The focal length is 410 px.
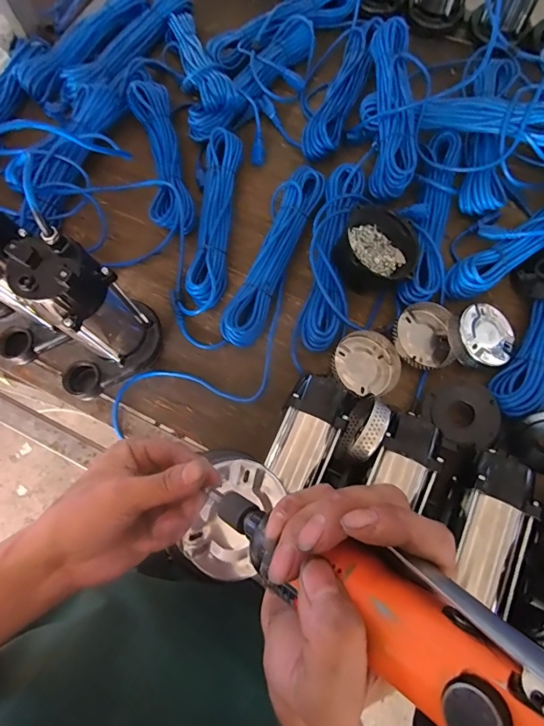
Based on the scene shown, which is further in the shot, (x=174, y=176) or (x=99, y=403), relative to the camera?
(x=174, y=176)

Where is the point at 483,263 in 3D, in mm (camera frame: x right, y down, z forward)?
(347, -163, 674)

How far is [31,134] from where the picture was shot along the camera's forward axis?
0.911 meters

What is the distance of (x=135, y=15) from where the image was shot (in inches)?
37.30

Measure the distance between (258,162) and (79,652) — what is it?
0.798 meters

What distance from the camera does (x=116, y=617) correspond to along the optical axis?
345 millimetres

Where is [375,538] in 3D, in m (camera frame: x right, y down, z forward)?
(0.041, 0.070, 0.164)

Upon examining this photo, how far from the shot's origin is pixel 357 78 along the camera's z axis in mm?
824

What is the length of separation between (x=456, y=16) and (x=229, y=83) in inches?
21.90

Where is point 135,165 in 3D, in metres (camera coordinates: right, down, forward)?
(-0.284, -0.412, 0.859)

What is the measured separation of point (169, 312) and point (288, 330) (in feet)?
0.700

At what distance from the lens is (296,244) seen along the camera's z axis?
728mm

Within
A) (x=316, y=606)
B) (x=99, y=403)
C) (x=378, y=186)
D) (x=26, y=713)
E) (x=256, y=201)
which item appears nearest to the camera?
(x=316, y=606)

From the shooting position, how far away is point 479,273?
66.8 cm

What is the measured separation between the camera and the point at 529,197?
0.765 metres

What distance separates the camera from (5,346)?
2.127 ft

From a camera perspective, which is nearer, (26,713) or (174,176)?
(26,713)

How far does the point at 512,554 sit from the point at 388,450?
7.48 inches

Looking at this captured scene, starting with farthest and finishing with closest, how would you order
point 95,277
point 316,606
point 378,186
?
point 378,186
point 95,277
point 316,606

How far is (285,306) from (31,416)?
462mm

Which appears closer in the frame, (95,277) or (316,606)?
(316,606)

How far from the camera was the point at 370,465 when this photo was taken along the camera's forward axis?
0.545 m

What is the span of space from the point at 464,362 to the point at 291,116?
24.25 inches
